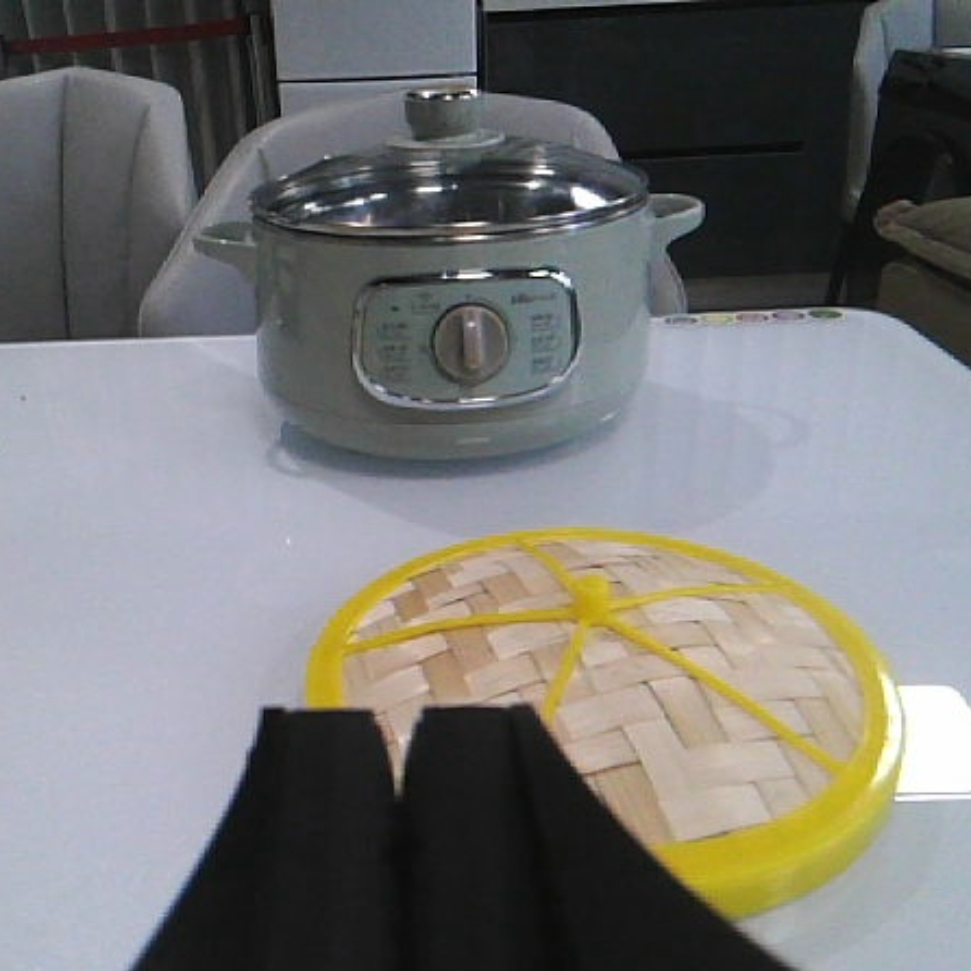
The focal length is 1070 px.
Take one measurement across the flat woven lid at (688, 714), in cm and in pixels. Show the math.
True span ≈ 21.7 cm
Edge pixels: (378, 580), (891, 803)
Span in the image = √((891 − 378)² + (803 − 580)²) = 559 px
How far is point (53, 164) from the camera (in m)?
1.48
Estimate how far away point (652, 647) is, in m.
0.38
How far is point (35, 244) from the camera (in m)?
1.50
